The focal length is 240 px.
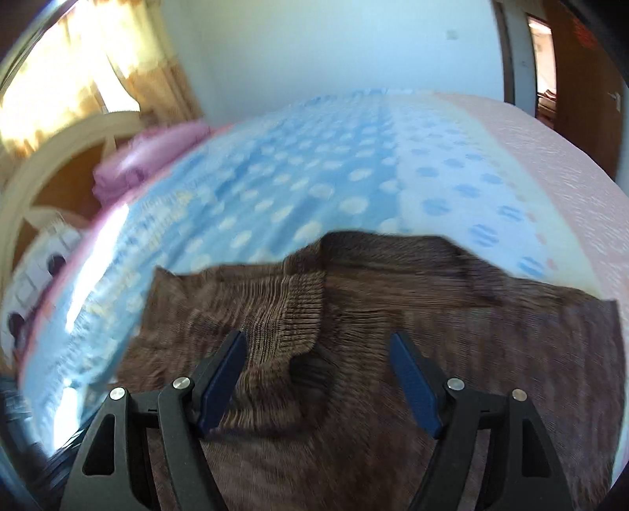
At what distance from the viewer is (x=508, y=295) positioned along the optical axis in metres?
0.124

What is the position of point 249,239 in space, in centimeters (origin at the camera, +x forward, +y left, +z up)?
(26.7, 7.7, 3.6)

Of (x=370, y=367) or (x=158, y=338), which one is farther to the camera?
(x=158, y=338)

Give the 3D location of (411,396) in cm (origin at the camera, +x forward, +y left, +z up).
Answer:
(7.8, -3.6, -4.8)

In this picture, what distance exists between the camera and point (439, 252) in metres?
0.164

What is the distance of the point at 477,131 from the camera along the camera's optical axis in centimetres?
34.9

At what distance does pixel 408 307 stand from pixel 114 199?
120.1 centimetres

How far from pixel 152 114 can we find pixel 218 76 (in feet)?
3.255

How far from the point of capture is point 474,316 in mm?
127

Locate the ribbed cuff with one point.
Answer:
[291,315]

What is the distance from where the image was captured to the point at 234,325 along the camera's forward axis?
0.175m

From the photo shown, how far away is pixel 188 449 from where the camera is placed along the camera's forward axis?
42 mm

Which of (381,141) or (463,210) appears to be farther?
(381,141)

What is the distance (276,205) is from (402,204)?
0.517ft

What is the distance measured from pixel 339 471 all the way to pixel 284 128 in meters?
0.725

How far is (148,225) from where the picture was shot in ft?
1.281

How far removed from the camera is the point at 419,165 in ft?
0.909

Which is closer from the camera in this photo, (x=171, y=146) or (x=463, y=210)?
(x=463, y=210)
